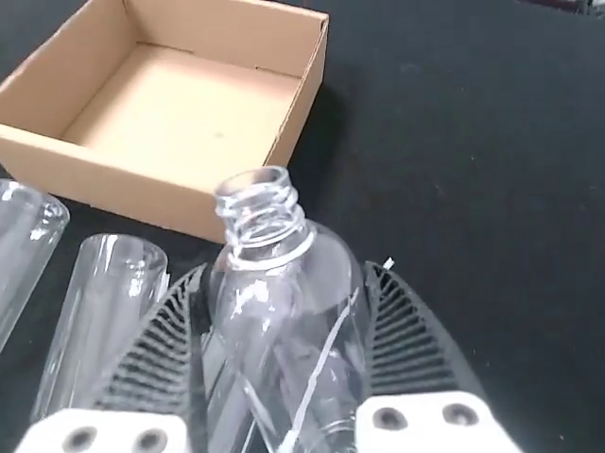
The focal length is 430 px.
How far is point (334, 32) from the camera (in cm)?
34.4
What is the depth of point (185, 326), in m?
0.104
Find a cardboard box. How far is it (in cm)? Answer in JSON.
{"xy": [152, 99], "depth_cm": 30.0}
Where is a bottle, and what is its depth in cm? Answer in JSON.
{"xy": [290, 316], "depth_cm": 10.9}
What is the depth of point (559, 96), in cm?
30.3
